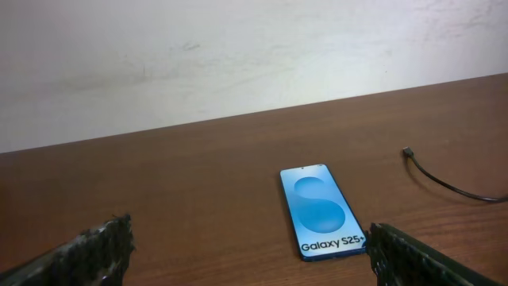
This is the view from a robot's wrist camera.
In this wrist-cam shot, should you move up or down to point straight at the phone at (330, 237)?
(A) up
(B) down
(B) down
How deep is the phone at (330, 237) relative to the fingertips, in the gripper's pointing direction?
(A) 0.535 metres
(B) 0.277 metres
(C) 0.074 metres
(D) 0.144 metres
(D) 0.144 metres
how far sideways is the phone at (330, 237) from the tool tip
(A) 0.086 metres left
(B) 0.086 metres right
(B) 0.086 metres right
